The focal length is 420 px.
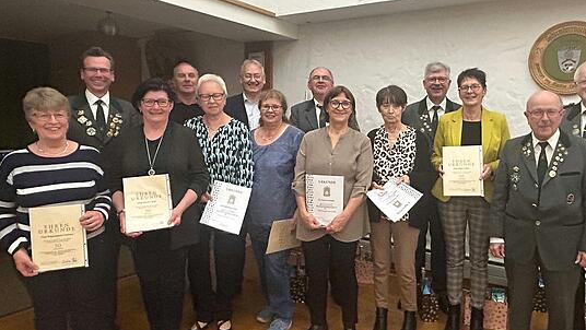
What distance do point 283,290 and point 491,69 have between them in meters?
2.42

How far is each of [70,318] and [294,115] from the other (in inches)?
75.7

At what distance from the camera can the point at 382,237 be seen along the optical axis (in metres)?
2.41

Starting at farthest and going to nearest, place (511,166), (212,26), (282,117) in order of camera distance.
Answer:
(212,26)
(282,117)
(511,166)

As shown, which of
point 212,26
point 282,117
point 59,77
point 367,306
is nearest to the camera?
point 282,117

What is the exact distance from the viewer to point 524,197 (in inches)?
77.4

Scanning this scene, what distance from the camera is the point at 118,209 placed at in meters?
2.17

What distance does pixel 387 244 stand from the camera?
7.90 ft

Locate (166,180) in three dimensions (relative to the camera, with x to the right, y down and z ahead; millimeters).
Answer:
(-618, 81, 2162)

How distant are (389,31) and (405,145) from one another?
192 centimetres

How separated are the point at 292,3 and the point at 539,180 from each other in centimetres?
282

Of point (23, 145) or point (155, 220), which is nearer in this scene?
point (155, 220)

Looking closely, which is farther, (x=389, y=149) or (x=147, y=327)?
(x=147, y=327)

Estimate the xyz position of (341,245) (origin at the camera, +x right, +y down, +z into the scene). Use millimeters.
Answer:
(274, 447, 2325)

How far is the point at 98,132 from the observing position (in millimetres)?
2431

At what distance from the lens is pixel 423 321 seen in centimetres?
276

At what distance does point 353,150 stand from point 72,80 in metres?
5.00

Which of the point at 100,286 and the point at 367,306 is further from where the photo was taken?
the point at 367,306

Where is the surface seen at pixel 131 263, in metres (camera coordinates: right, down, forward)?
(-1.50, 0.93, 4.09)

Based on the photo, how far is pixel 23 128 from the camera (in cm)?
691

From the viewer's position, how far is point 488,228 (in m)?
2.34

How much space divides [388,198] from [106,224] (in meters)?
1.44

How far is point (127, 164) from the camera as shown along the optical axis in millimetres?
2169
